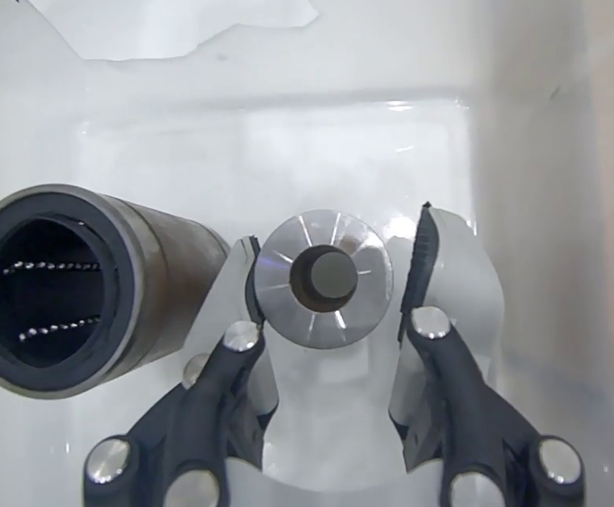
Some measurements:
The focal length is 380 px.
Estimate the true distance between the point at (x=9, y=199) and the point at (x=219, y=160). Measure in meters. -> 0.079 meters or so.
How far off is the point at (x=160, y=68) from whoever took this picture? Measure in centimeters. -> It's roughly 13.9 centimeters from the lens.
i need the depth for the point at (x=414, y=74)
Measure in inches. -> Somewhere near 5.5 inches.
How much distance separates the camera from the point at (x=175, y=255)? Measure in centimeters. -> 11.0 centimeters.
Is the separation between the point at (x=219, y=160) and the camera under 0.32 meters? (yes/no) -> yes
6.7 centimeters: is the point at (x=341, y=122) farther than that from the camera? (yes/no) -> yes
